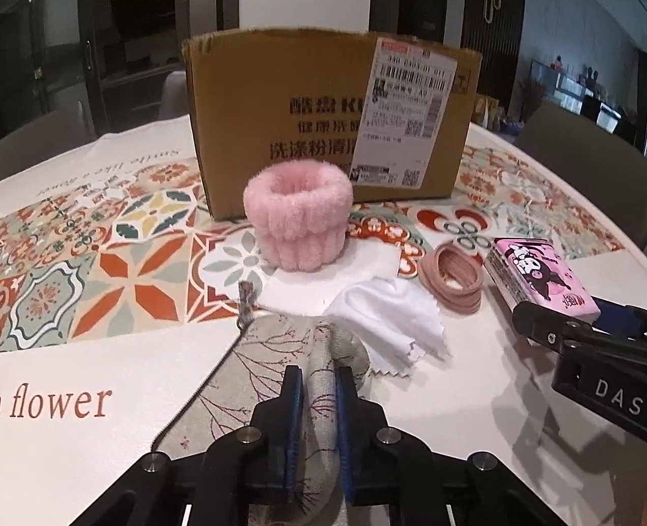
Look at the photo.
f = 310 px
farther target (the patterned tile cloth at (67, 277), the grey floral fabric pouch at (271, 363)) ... the patterned tile cloth
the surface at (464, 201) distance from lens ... 11.7 inches
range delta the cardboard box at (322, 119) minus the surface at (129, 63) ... -87.4 inches
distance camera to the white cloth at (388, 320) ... 5.9 inches
